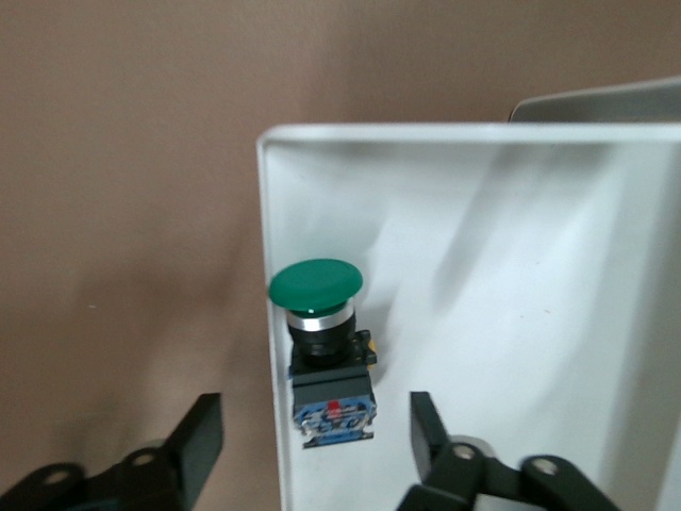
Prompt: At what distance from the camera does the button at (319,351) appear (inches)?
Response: approximately 7.1 inches

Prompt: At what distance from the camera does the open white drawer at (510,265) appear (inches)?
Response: approximately 8.7 inches

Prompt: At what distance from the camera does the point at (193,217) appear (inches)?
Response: approximately 10.0 inches

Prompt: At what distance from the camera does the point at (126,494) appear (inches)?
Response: approximately 3.6 inches

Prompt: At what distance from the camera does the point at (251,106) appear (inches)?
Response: approximately 9.3 inches

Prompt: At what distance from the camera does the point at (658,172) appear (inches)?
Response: approximately 7.5 inches

